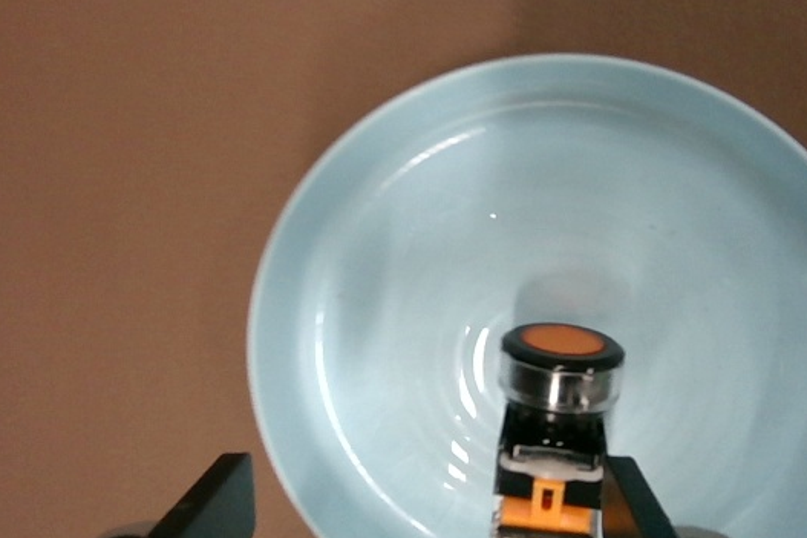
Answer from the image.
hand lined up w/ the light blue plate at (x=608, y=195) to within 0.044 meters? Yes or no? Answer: No
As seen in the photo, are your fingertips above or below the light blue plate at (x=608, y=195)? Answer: The fingertips appear below the light blue plate at (x=608, y=195) in the photo.
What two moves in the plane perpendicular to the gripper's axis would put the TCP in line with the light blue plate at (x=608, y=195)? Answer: To line the gripper up with the light blue plate at (x=608, y=195) in its own frame, it should move 0.052 meters right and 0.081 meters up.
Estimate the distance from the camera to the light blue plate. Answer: In camera coordinates, the light blue plate has a depth of 0.173 meters.
